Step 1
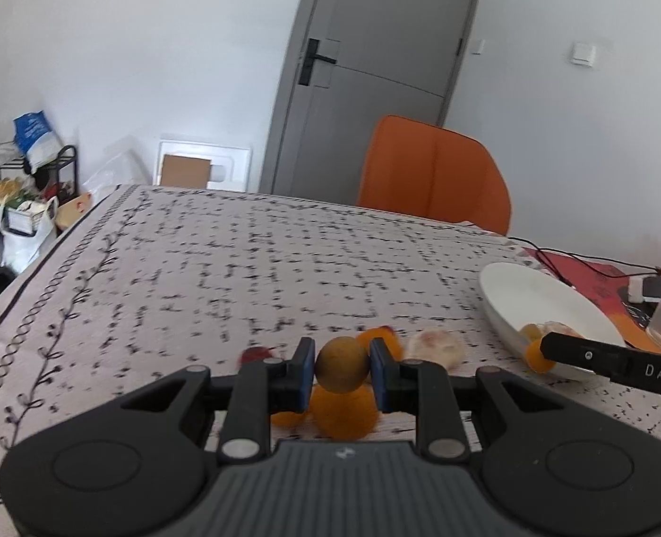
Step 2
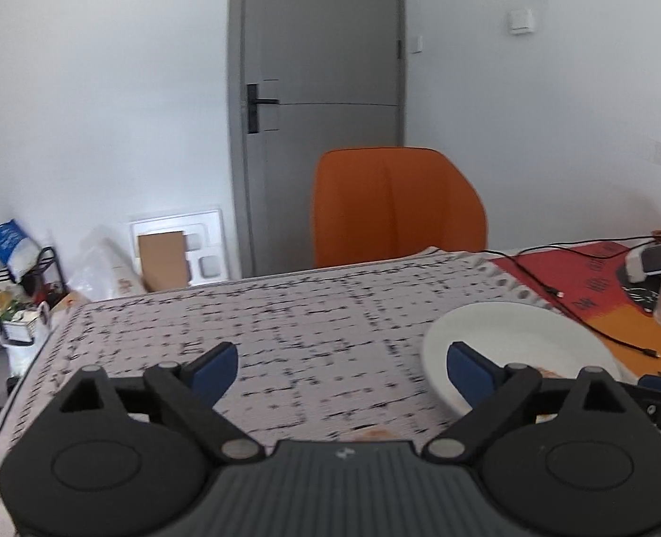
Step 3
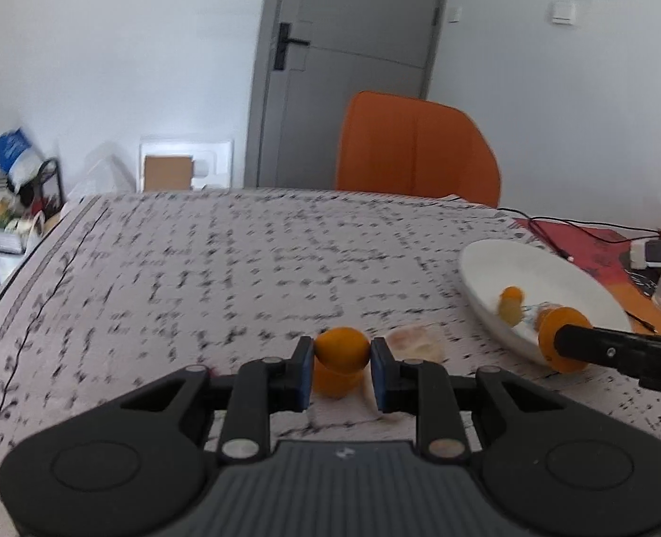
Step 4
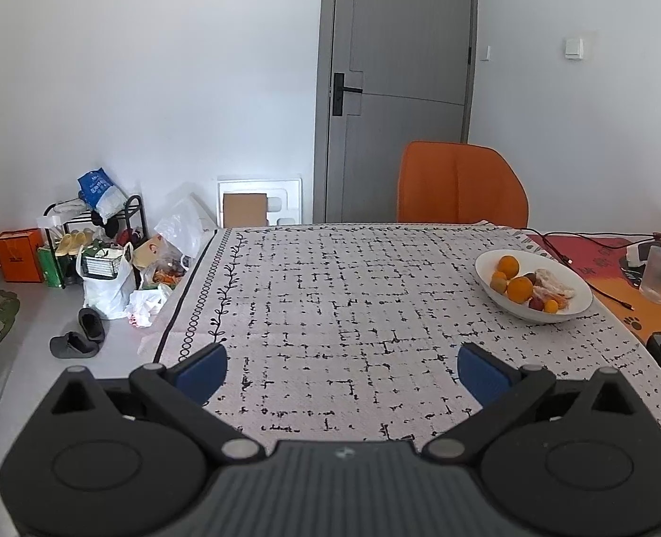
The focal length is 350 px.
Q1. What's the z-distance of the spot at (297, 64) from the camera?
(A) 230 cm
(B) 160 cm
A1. B

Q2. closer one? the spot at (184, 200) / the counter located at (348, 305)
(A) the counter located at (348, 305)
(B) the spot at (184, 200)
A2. A

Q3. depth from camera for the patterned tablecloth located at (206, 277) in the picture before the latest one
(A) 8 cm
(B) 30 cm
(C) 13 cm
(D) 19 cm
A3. B

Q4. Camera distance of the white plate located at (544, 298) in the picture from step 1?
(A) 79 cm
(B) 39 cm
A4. B

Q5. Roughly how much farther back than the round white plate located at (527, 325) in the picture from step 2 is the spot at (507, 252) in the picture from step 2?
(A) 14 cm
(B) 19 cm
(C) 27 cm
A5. C

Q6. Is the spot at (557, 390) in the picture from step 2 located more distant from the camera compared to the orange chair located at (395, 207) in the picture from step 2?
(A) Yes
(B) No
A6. B

